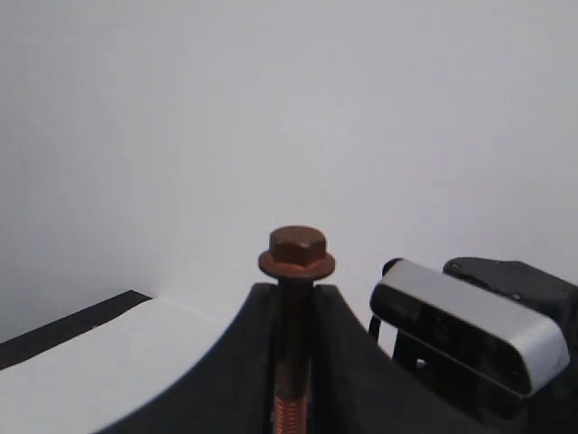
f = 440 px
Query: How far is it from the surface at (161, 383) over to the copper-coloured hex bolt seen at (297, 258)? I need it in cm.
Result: roughly 61 centimetres
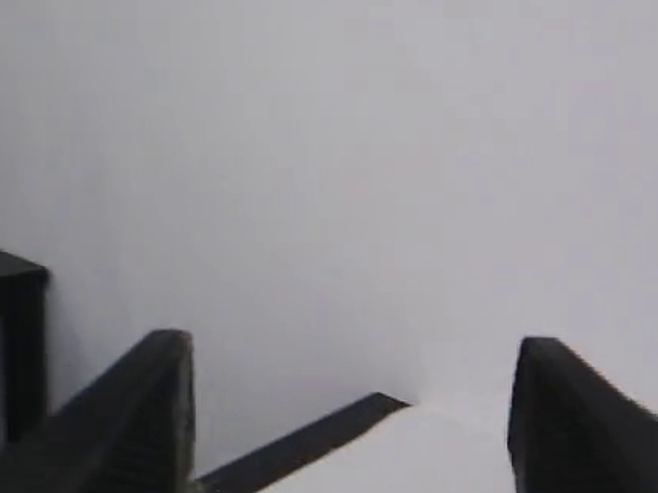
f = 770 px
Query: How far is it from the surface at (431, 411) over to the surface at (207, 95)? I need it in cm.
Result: roughly 51 centimetres
